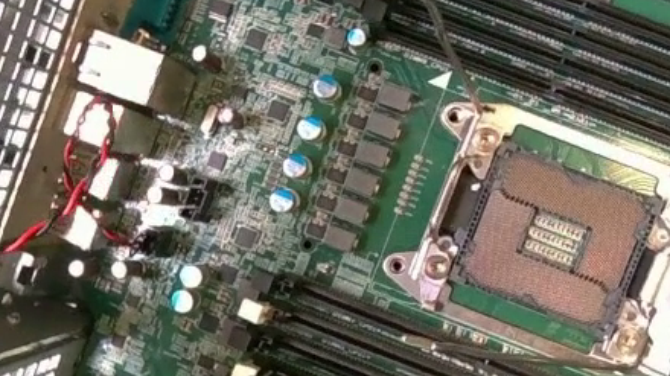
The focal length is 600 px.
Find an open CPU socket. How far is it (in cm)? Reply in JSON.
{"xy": [555, 241], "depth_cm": 20.8}
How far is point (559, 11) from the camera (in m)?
0.206
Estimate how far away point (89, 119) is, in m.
0.187
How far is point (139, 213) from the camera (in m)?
0.215
